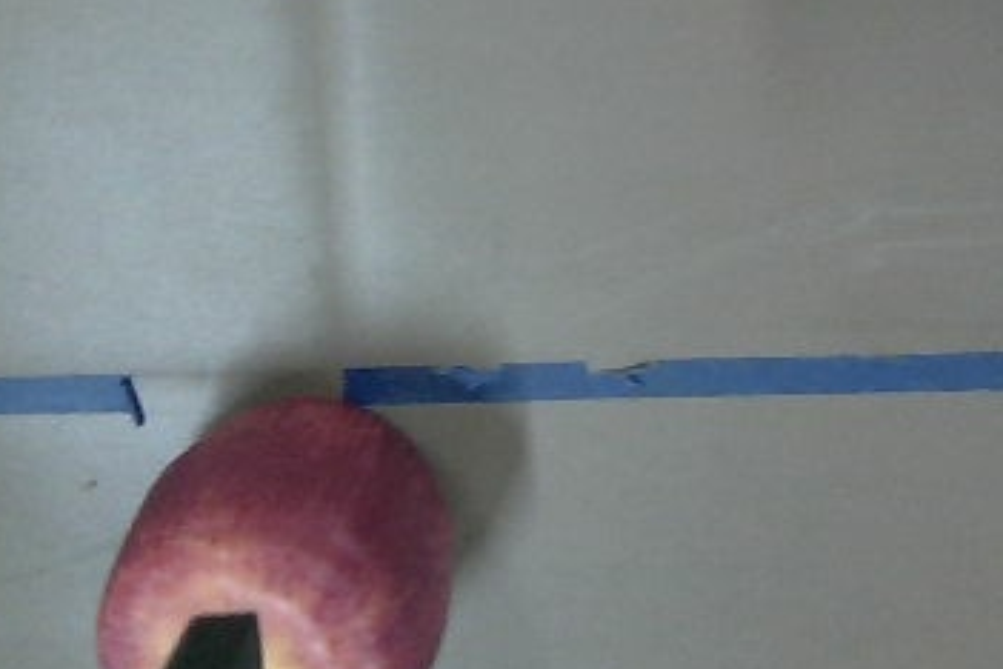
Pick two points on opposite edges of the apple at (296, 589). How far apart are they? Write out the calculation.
Real span ≈ 6.8 cm
Edge pixels: (141, 506), (430, 662)
Span in pixels = sqrt((430 - 141)^2 + (662 - 506)^2) = 328 px
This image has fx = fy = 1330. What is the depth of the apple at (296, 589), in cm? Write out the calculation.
Distance = focal length * real span / span in pixels = 1330 * 6.8 / 328 = 27.6 cm
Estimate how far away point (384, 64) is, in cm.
30.0
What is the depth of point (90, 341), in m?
0.319
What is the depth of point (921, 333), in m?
0.313
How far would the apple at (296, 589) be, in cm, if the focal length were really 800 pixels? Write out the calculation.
Distance = focal length * real span / span in pixels = 800 * 6.8 / 328 = 16.6 cm
